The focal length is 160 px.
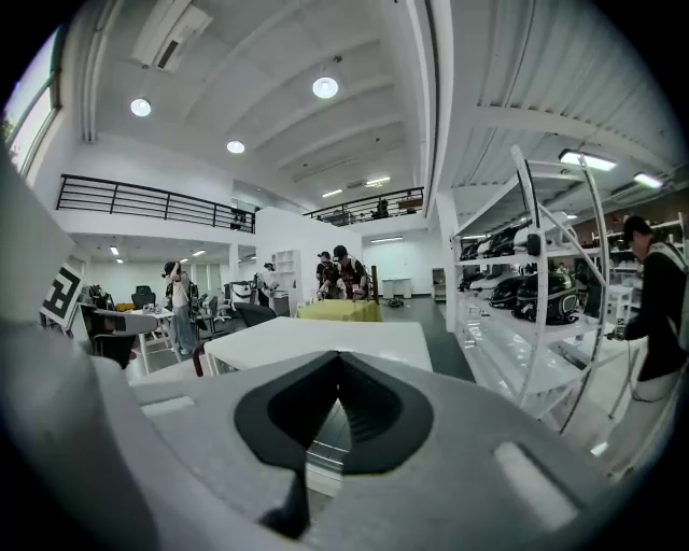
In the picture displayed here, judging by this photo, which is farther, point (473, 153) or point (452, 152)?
point (473, 153)

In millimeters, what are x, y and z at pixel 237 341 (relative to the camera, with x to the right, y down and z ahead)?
(-213, 143, 286)

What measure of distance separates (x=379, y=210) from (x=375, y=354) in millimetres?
5666

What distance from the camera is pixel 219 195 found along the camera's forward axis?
13.653 ft

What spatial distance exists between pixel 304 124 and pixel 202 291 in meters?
6.662

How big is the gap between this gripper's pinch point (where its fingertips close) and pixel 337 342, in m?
0.189

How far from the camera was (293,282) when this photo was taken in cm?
445.8

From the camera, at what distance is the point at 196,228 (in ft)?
11.683

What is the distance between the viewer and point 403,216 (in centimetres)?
480.1

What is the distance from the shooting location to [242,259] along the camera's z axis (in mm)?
5603

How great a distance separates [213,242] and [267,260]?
5.705 ft

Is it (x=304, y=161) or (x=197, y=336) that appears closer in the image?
(x=197, y=336)

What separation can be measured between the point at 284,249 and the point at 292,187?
3.627 meters

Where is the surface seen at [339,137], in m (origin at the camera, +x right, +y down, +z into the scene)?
(-0.053, -4.526, 4.529)

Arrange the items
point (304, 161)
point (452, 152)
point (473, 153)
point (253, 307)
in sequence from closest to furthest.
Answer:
point (253, 307) < point (452, 152) < point (473, 153) < point (304, 161)

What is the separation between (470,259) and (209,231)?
589.7 centimetres

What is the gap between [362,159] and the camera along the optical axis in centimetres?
554.9

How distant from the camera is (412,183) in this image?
5.953 meters

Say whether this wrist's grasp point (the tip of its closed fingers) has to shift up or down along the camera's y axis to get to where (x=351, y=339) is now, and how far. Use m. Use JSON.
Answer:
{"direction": "down", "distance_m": 0.073}

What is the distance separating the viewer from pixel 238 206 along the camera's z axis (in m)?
5.056

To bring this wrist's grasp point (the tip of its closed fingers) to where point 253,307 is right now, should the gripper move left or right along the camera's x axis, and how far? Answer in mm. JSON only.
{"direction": "left", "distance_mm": 505}

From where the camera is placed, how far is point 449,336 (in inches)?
90.33

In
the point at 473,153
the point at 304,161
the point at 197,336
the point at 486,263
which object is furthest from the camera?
the point at 304,161

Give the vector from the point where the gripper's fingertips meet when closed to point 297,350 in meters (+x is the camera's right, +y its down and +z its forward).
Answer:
(-0.067, 0.080, 0.149)

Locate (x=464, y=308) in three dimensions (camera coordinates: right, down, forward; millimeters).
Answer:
(1960, 577, 2193)

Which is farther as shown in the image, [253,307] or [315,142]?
[315,142]

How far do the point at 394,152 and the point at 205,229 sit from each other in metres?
6.946
